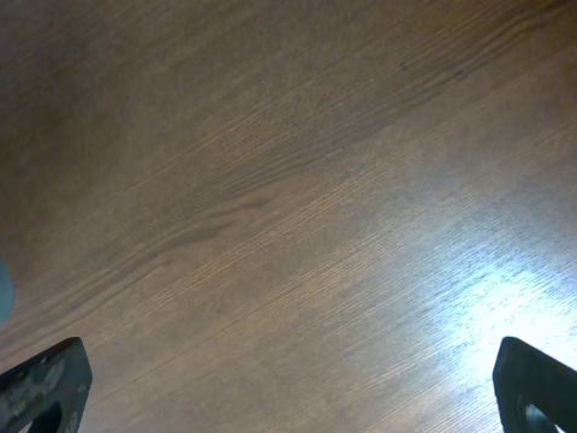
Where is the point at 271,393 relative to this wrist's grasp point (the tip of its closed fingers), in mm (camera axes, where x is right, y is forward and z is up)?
(-17, 249, -122)

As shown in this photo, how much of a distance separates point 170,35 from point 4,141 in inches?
6.38

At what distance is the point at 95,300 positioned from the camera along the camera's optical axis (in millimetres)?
336

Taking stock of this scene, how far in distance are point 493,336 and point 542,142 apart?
17.2 cm

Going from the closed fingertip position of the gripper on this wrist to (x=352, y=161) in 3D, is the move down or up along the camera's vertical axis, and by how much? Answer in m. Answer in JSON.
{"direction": "up", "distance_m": 0.080}

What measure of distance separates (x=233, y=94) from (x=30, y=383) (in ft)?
0.911

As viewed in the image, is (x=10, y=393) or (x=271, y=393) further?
(x=271, y=393)

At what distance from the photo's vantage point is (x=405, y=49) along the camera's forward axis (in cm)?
31.4

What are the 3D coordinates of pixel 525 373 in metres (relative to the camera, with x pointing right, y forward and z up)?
(0.050, 0.081, -0.033)

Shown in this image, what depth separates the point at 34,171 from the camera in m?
0.325

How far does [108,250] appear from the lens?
33.1cm

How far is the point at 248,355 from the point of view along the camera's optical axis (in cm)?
34.1

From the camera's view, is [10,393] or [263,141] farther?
[263,141]

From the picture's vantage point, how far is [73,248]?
0.331 m

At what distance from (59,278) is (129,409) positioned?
13.0cm

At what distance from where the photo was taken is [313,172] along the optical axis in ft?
1.065

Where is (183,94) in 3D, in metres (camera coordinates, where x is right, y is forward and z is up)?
(-0.085, 0.318, 0.099)

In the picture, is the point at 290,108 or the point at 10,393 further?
the point at 290,108

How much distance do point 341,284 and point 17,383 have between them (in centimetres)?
28.1

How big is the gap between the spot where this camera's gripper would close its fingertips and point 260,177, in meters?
0.241

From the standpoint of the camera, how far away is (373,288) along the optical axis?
1.098ft

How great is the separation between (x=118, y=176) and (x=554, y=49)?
37.5 centimetres

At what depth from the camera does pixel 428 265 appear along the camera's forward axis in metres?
0.332

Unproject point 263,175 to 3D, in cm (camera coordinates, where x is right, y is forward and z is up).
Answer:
(-2.0, 32.5, 3.4)

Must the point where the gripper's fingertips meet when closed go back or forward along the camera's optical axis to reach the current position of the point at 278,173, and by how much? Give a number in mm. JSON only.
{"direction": "forward", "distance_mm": 230}
